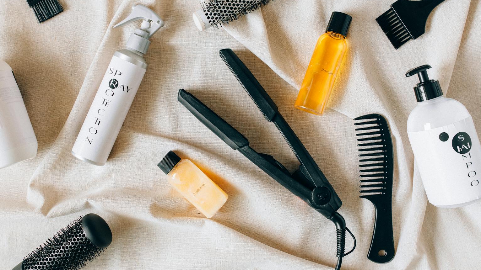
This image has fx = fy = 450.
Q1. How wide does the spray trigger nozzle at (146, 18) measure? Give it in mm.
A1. approximately 30 mm

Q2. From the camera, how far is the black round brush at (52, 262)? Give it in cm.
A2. approximately 56.7 cm

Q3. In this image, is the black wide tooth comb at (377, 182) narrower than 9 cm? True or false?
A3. true

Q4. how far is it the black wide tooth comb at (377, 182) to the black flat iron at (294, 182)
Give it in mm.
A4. approximately 118 mm

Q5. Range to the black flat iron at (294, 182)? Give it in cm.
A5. approximately 57.5 cm

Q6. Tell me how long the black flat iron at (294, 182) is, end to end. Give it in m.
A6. approximately 0.305 m

